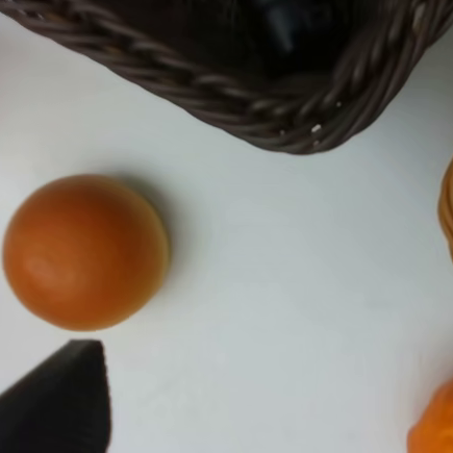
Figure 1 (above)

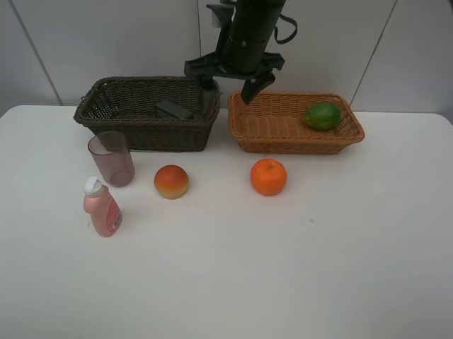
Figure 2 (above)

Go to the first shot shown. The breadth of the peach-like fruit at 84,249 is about 6.4 cm.
